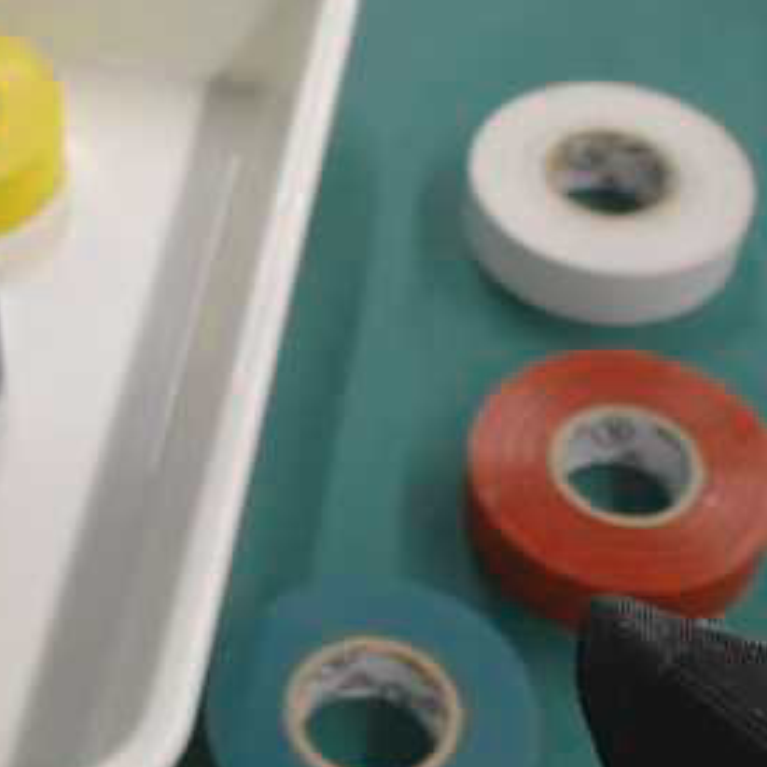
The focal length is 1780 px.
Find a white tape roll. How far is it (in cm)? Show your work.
Location: (608, 211)
Endpoints: (468, 202), (754, 202)
Span in the image = 754 − 468 = 286 px
Actual span ≈ 7.5 cm
Depth = focal length × actual span ÷ span in the image = 1780 × 7.5 ÷ 286 = 46.7 cm
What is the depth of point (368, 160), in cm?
50.0
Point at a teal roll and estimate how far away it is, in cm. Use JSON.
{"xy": [398, 645], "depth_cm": 37.9}
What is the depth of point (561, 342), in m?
0.460
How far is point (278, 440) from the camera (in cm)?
43.7
